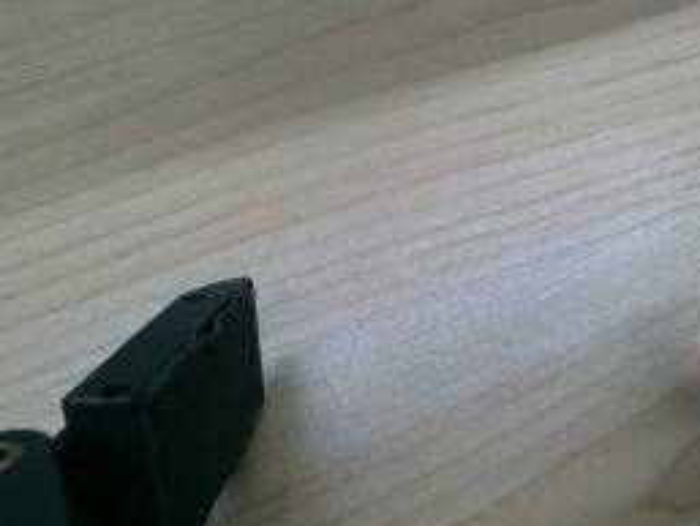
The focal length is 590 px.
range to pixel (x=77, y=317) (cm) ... 11.7
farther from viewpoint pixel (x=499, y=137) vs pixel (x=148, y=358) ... pixel (x=499, y=137)
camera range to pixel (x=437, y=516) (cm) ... 9.1
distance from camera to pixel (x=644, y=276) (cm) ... 10.7
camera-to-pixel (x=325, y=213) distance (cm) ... 12.2
